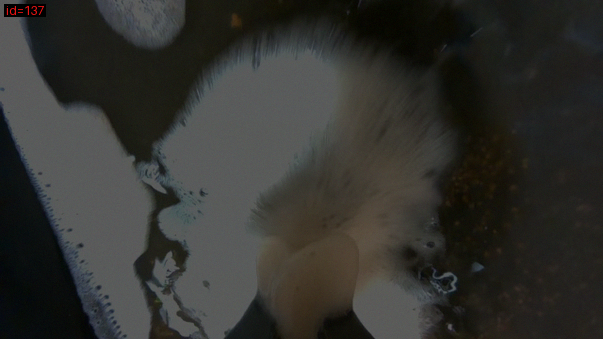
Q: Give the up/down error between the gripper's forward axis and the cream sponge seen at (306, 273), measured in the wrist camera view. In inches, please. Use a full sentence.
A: In the eye-in-hand camera, the up/down gap between the gripper's aim and the cream sponge seen at (306, 273) is 0.6in up.
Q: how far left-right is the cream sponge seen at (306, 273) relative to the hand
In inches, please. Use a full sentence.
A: For the fingers to line up with the cream sponge seen at (306, 273), the hand should shift 0.1in to the right.
